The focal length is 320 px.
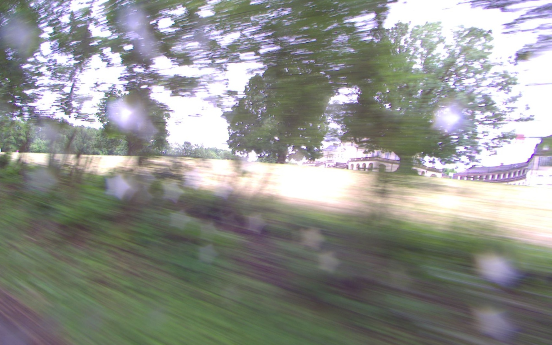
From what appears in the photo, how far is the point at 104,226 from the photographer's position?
5921 mm

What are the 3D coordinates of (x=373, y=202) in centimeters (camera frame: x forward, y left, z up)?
(376, -114, -34)

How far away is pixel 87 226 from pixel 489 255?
729 cm

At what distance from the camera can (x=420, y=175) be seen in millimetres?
5538

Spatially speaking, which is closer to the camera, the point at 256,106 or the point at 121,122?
the point at 256,106

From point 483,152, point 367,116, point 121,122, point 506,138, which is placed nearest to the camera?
point 367,116

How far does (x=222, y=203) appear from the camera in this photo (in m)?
7.11

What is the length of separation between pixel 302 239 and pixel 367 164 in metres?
2.39

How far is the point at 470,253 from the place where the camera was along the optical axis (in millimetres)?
4958

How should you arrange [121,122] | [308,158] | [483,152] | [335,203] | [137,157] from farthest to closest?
[483,152], [121,122], [335,203], [308,158], [137,157]

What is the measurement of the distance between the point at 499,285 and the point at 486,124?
87.7 inches

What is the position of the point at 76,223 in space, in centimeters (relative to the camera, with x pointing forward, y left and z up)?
(594, 382, -93)

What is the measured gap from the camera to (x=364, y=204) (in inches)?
150

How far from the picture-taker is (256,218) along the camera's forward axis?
714 cm

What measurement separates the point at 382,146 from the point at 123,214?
5.18 m

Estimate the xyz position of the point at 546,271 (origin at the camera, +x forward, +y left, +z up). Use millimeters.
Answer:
(4718, -3941, -1386)

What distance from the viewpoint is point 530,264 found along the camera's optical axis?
15.9 ft

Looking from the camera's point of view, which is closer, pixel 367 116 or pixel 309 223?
pixel 367 116

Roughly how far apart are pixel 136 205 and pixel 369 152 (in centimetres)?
410

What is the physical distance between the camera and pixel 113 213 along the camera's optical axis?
626 cm

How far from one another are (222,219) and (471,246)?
15.6 ft

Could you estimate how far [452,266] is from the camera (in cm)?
490

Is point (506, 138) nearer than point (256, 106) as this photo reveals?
Yes
